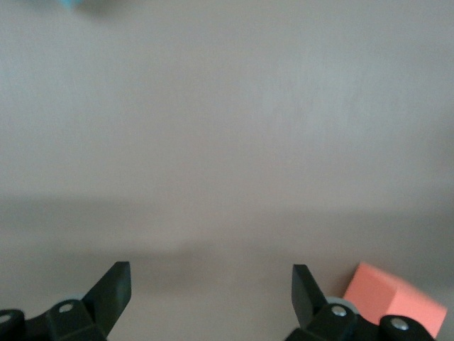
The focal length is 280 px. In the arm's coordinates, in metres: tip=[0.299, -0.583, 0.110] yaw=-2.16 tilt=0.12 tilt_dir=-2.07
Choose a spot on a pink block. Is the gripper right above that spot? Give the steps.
Pink block: pixel (379, 294)
Spot straight below the gripper: (205, 226)
Offset right in the picture ≈ 0.163 m
Offset up in the picture ≈ -0.063 m
Picture right, in the arm's axes = (cos(yaw), sin(yaw)) = (cos(-2.16), sin(-2.16)) = (-0.556, -0.831)
Picture up, in the arm's axes = (-sin(yaw), cos(yaw)) = (0.831, -0.556)
Move = offset right × picture right + offset up × picture up = 0.163 × (-0.556, -0.831) + (-0.063) × (0.831, -0.556) = (-0.143, -0.100) m
Goal = tip + move = (0.299, -0.583) + (-0.143, -0.100) = (0.156, -0.683) m
Length of the move = √((-0.143)² + (-0.100)²) = 0.174 m
Lined up (within 0.02 m)? 0.174 ≥ 0.02, so no
